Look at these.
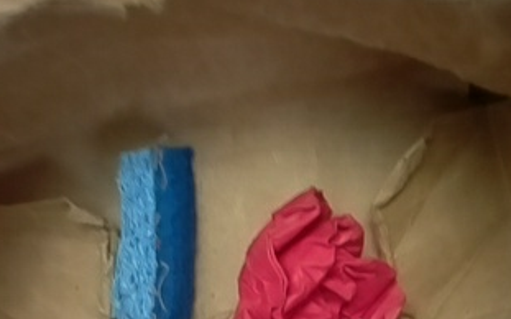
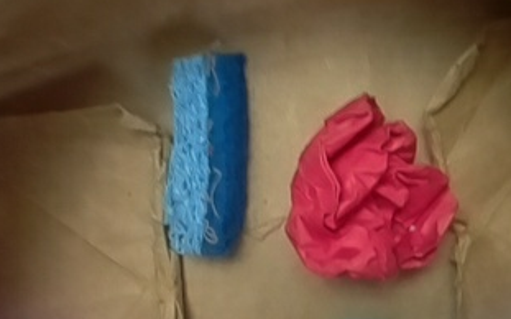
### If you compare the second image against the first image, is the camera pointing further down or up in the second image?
down

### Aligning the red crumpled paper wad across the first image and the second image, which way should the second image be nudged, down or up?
down

